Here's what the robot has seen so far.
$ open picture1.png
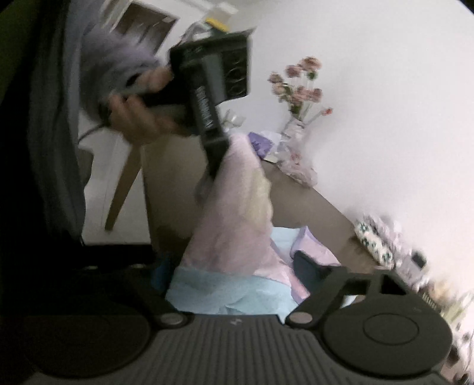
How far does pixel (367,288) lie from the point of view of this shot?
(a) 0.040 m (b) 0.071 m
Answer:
b
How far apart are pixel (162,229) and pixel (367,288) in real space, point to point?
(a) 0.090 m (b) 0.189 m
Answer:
b
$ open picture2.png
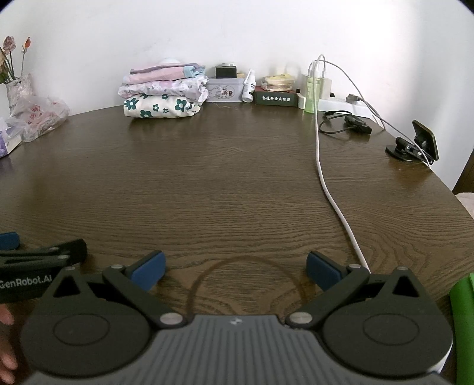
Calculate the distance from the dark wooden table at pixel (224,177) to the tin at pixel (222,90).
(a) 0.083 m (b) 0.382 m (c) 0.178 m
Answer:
b
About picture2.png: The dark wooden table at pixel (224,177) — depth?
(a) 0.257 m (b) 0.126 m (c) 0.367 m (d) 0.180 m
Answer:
a
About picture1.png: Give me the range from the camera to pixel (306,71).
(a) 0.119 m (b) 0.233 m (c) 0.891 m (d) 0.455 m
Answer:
c
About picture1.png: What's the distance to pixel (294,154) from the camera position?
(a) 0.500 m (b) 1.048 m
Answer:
b
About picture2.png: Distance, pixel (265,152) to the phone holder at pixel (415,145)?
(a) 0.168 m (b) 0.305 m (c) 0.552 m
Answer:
b
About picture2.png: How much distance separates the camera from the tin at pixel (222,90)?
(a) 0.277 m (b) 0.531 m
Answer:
b
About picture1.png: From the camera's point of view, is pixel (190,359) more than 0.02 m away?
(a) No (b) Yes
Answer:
b
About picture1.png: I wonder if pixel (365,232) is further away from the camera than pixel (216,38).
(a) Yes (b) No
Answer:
a
